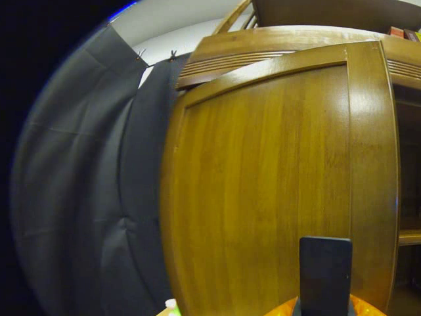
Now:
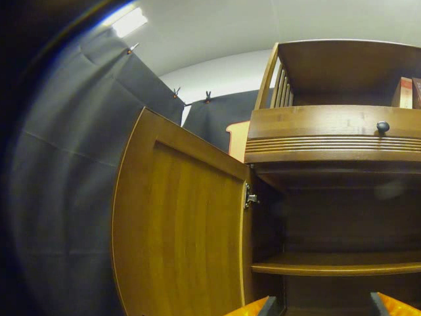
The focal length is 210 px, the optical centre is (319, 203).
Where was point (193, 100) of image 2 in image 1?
[157, 60]
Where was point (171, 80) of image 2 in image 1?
[142, 47]
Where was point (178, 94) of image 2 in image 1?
[142, 56]
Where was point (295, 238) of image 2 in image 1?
hidden
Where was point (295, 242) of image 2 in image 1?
hidden
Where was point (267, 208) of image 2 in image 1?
hidden
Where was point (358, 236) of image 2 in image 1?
hidden
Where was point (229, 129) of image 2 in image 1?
hidden
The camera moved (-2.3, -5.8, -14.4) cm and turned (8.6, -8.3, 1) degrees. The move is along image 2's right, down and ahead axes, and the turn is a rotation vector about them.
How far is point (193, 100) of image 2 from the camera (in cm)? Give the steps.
Match in image 1: (157, 60)
Lens distortion: too large to triangulate
Depth ≈ 110.5 cm
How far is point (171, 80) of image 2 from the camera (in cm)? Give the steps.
Match in image 1: (142, 47)
Lens distortion: too large to triangulate
Depth ≈ 164.0 cm
